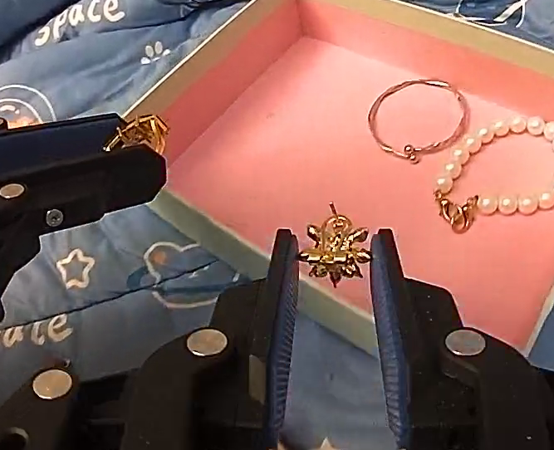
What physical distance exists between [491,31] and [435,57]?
0.042 metres

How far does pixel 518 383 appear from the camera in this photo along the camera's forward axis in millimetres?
71

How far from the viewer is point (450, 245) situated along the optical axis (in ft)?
0.713

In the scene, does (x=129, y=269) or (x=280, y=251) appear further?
(x=129, y=269)

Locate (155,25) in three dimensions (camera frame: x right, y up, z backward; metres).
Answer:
(-0.086, 0.133, -0.323)

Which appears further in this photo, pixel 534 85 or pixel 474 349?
pixel 534 85

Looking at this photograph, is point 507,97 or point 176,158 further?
point 176,158

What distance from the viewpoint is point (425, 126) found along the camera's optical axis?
25.2 centimetres

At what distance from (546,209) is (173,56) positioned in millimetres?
237

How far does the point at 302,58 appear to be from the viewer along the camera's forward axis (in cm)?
29.6

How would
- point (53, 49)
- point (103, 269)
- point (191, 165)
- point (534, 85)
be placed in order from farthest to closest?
point (53, 49)
point (191, 165)
point (103, 269)
point (534, 85)

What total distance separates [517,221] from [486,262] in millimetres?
26

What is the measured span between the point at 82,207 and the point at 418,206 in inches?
6.03

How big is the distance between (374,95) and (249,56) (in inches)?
2.94

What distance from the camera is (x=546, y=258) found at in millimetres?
202

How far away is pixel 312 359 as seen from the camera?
20.4 cm

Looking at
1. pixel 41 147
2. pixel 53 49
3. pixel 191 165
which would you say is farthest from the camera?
pixel 53 49

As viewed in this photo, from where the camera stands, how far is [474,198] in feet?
0.727

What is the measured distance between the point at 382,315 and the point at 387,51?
210 mm

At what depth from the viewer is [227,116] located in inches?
11.15

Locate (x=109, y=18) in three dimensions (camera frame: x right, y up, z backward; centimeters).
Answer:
(-11.6, 13.3, -31.1)

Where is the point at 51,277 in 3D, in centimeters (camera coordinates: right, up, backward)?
(-11.6, -3.2, -24.7)

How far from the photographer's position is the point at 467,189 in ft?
0.749
